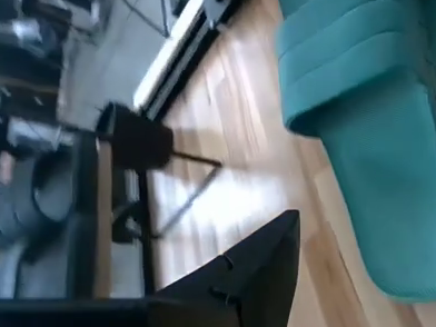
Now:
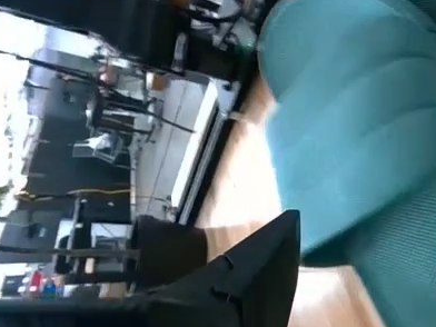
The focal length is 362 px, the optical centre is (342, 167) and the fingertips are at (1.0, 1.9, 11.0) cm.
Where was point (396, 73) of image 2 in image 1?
[378, 8]
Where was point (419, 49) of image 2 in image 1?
out of view
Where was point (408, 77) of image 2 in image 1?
[386, 11]
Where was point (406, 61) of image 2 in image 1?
[386, 1]
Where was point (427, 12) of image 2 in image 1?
out of view
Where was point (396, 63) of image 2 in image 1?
[379, 1]
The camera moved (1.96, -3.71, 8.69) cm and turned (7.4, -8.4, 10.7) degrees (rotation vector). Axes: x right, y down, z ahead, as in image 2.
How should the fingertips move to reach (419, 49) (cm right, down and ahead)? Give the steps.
Same point in image 1: out of view, so can't triangulate
Estimated depth ≈ 16.4 cm
Right of the camera = (x - centre x) × depth / focal length = (419 - 342) × 16.4 / 362 = 3.5 cm
Down from the camera = (y - centre y) × depth / focal length = (49 - 167) × 16.4 / 362 = -5.3 cm
Offset = (right, down, depth) - fingertips = (3.5, -5.3, 16.4) - (1.0, 1.9, 11.0) = (2.5, -7.2, 5.4) cm
Would closing now pinch that exact spot? no
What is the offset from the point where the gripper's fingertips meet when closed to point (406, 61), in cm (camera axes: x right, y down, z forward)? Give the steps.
Same point in image 1: (386, 1)
Lens distortion: small, but the parallax is too slight for a reliable depth
Estimated depth ≈ 15.9 cm
Right of the camera = (x - centre x) × depth / focal length = (406 - 342) × 15.9 / 362 = 2.8 cm
Down from the camera = (y - centre y) × depth / focal length = (61 - 167) × 15.9 / 362 = -4.7 cm
Offset = (right, down, depth) - fingertips = (2.8, -4.7, 15.9) - (1.0, 1.9, 11.0) = (1.8, -6.6, 4.9) cm
Would closing now pinch that exact spot? no
